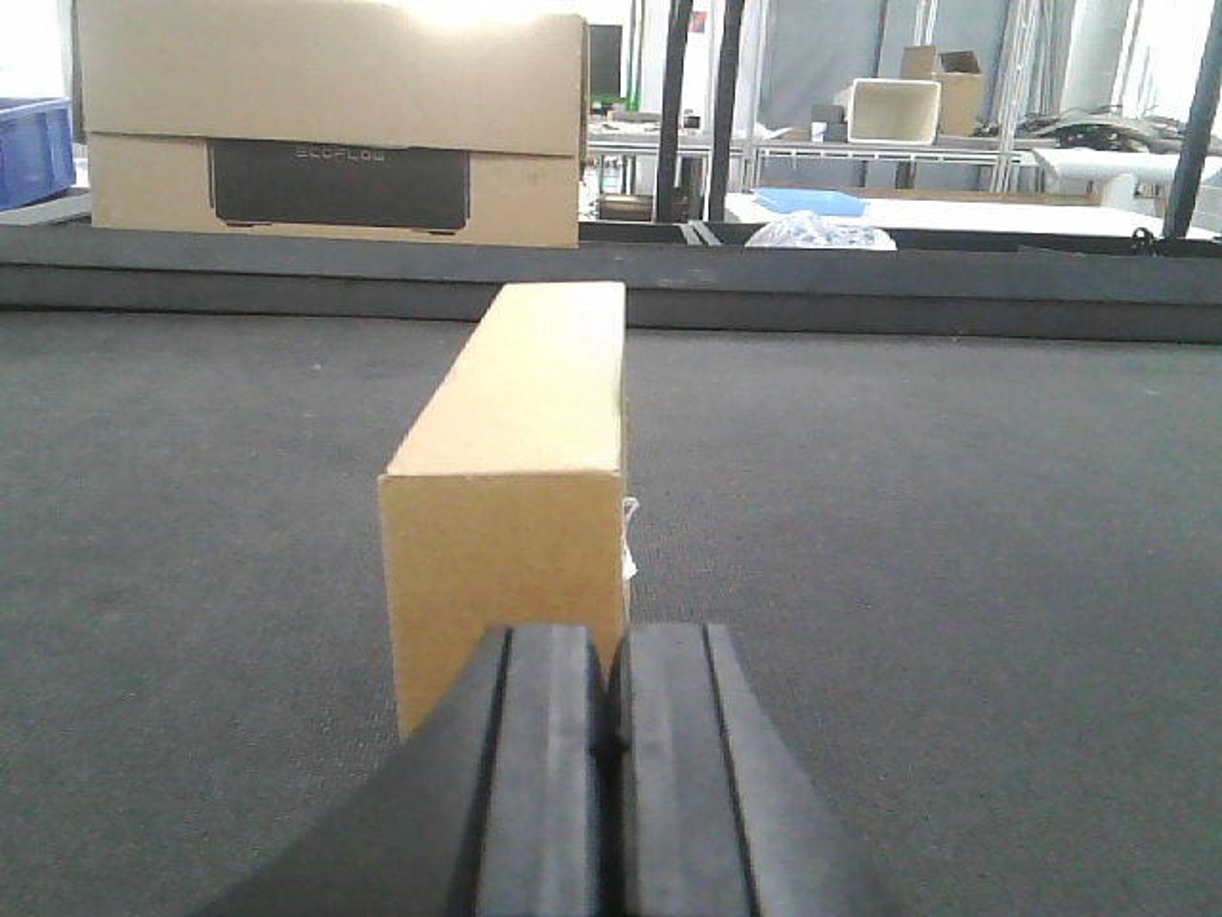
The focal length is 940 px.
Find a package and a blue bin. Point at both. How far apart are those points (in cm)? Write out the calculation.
Package: at (503, 486), depth ≈ 19.7 cm
Blue bin: at (35, 125), depth ≈ 162.6 cm
Offset in the image plane ≈ 106.9 cm
Depth offset = 162.6 - 19.7 = 142.9 cm
Straight-line distance = √(offset in the image plane² + depth offset²) = √(106.9² + 142.9²) = 178.5 cm
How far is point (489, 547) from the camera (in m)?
0.200
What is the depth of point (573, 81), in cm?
89.4
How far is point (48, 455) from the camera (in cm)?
57.5
